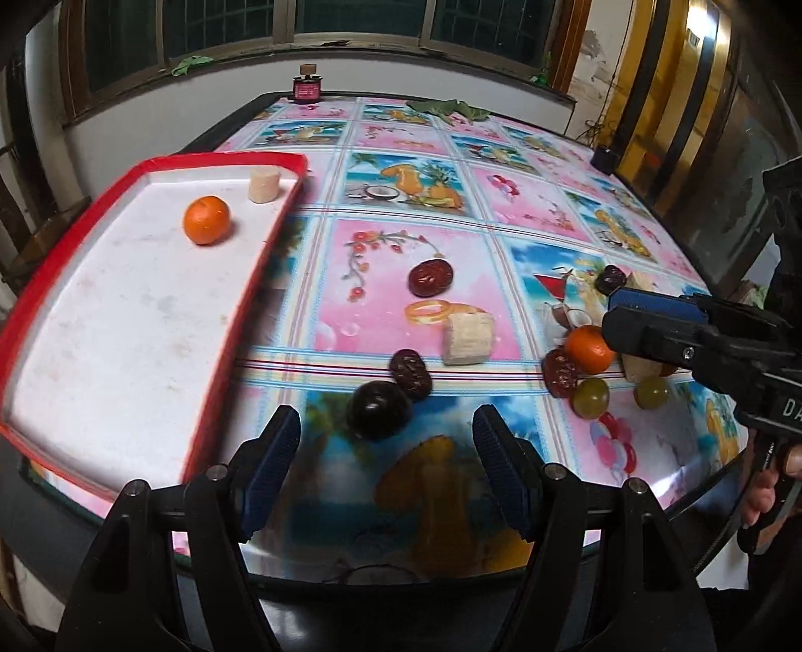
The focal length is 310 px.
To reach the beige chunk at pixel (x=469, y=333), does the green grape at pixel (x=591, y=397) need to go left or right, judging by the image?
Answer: left
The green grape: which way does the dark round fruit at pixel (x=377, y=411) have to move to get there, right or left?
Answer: right
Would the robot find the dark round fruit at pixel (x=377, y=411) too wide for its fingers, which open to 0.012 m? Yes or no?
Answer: yes
